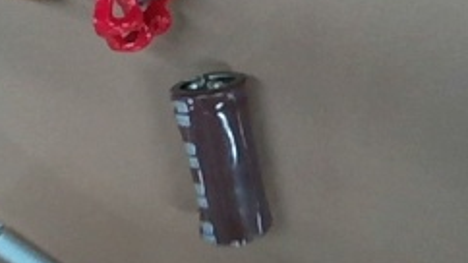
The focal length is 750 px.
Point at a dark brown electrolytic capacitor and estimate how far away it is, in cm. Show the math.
Location: (219, 157)
Edges: (207, 75), (235, 244)
Span in pixels = √((235 − 207)² + (244 − 75)²) = 171 px
True span ≈ 6.7 cm
Depth = focal length × true span / span in pixels = 750 × 6.7 / 171 = 29.4 cm
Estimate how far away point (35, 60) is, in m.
0.305
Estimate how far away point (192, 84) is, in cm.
29.0
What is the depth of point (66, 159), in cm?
31.7
